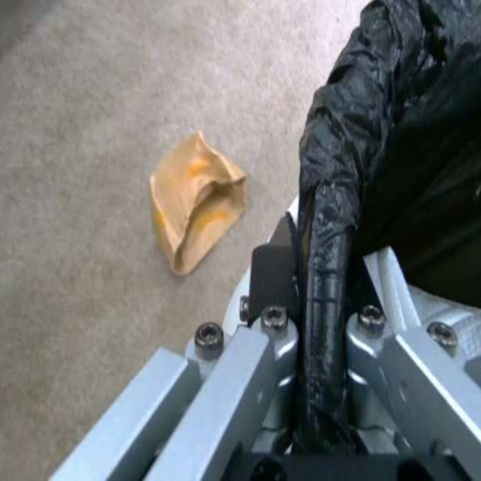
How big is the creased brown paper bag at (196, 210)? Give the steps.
Physical size ≈ 13.3 cm
Edge pixels: (155, 171), (222, 235)
Size in the image = √((222 − 155)² + (235 − 171)²) = 93 px
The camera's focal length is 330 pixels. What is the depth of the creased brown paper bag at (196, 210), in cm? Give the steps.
Depth = focal length × physical size / size in the image = 330 × 13.3 / 93 = 47.2 cm
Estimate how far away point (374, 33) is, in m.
0.13
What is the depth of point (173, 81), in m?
0.67
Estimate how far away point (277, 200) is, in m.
0.60
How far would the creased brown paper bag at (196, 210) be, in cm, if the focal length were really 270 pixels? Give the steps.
Depth = focal length × physical size / size in the image = 270 × 13.3 / 93 = 38.6 cm
